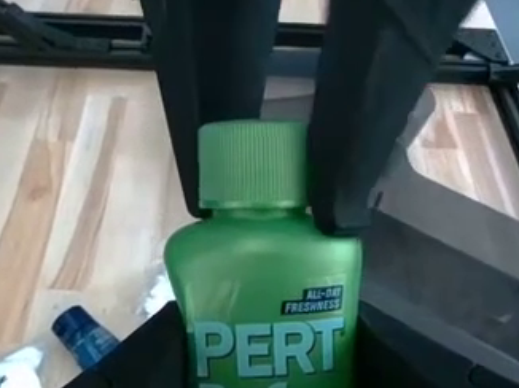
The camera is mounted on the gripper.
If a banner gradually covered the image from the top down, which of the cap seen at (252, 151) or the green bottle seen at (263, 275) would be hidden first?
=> The cap.
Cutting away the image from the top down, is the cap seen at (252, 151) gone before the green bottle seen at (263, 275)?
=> Yes.
